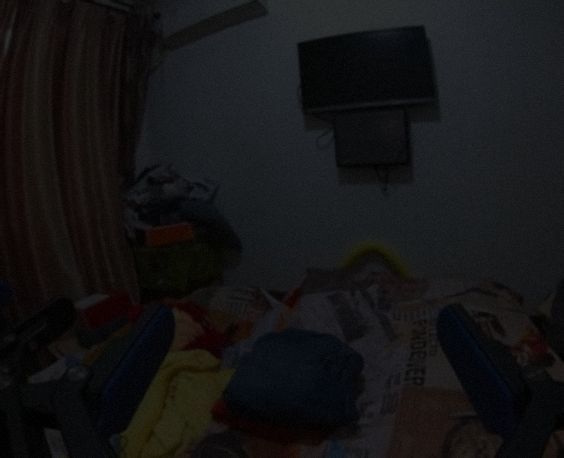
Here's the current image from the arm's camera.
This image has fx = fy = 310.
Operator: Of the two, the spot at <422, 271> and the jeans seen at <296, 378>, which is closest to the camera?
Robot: the jeans seen at <296, 378>
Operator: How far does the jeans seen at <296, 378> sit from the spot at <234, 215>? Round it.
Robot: 1.6 m
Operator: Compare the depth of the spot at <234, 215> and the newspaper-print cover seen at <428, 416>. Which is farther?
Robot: the spot at <234, 215>
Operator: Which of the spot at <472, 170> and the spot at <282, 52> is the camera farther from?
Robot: the spot at <282, 52>
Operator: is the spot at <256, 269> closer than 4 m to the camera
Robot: yes
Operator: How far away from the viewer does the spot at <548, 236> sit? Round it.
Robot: 1.2 m
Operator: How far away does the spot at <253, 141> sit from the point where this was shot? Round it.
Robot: 1.9 m
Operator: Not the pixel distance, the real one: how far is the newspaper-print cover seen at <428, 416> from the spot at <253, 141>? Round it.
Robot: 1.7 m
